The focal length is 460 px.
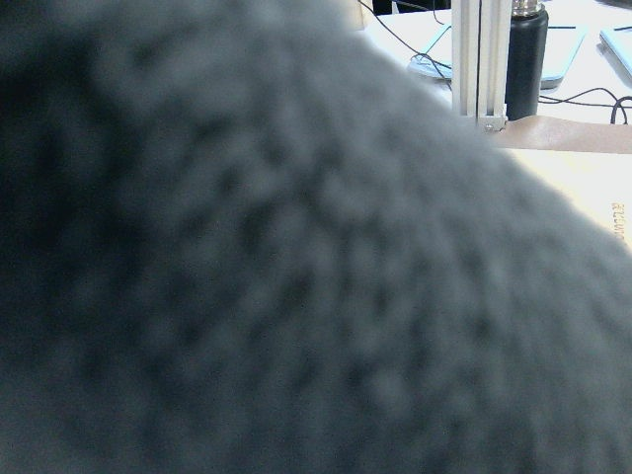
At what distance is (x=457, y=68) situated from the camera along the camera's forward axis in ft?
1.82

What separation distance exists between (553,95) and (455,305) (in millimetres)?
871

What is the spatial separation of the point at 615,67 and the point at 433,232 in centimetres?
96.8

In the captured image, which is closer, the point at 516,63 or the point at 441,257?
the point at 441,257

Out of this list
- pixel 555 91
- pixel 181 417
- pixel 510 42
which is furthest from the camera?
pixel 555 91

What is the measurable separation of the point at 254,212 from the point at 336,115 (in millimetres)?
18

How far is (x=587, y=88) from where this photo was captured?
79.4cm

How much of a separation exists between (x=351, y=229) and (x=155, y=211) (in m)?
0.02

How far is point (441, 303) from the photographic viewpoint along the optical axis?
0.06 metres

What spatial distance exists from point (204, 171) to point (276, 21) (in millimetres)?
25

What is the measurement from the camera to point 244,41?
60mm

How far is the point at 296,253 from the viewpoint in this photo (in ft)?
0.18

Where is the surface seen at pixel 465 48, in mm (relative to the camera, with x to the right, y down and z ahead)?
(173, -218, 533)

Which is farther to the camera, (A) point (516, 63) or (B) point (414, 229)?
(A) point (516, 63)

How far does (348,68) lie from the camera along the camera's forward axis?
0.07 m

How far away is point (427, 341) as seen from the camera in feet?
0.19

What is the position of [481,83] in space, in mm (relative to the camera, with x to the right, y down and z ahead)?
(200, -185, 555)

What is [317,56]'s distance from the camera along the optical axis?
2.51 inches

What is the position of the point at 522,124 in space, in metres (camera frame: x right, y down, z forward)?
(0.266, -0.143, 0.590)

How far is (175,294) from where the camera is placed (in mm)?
51

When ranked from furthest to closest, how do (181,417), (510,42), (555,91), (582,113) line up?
(555,91)
(582,113)
(510,42)
(181,417)

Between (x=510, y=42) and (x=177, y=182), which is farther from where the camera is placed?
(x=510, y=42)
